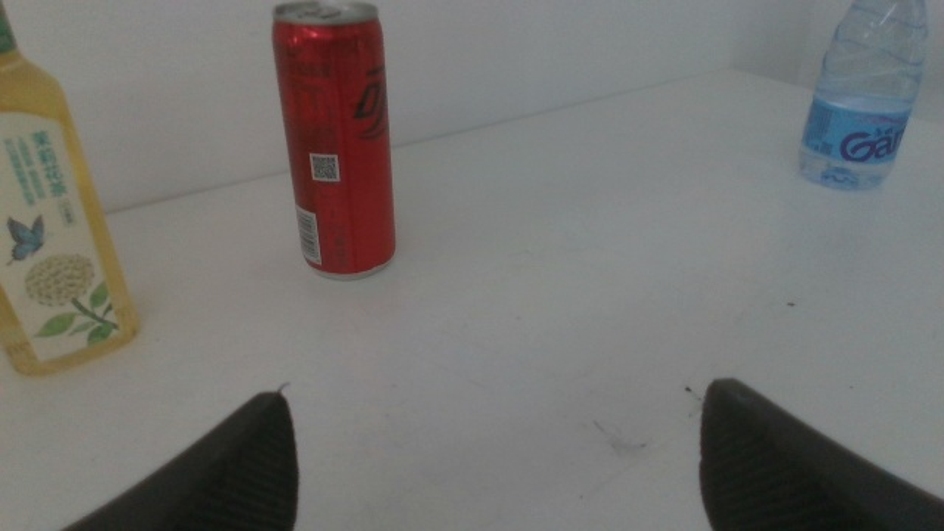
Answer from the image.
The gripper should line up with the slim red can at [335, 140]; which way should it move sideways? left
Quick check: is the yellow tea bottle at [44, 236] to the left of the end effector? yes
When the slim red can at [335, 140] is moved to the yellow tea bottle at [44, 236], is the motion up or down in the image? down
